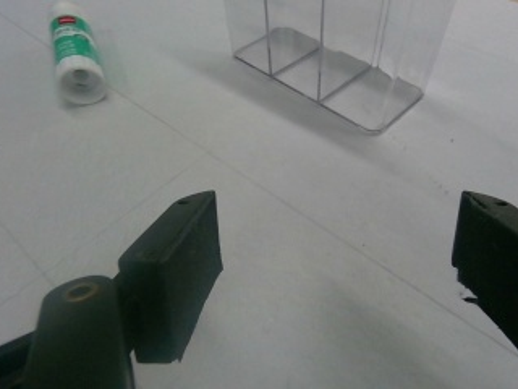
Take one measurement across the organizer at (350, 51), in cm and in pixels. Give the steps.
Real span ≈ 11.7 cm
Edge pixels: (250, 66), (431, 66)
Span in pixels = 431 - 250 = 181 px
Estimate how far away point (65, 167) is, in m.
0.183
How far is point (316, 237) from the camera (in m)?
0.160
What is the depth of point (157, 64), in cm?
24.5
